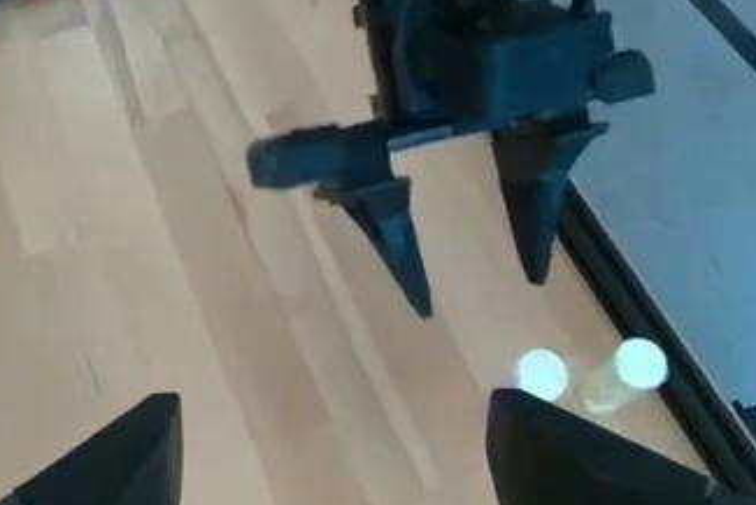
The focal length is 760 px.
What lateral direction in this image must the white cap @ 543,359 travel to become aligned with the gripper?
left

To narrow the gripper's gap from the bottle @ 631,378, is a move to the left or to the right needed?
right

